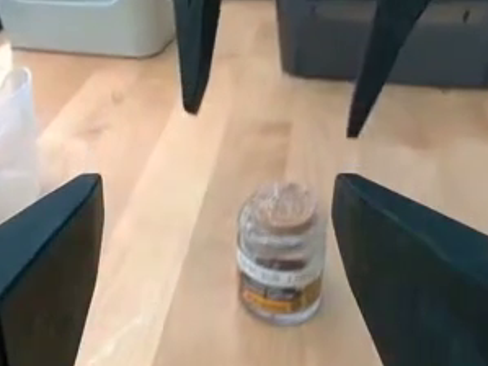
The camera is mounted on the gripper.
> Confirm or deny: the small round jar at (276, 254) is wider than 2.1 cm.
Yes
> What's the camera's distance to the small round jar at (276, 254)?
Approx. 23.0 cm
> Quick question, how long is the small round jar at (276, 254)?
Approx. 6.6 cm
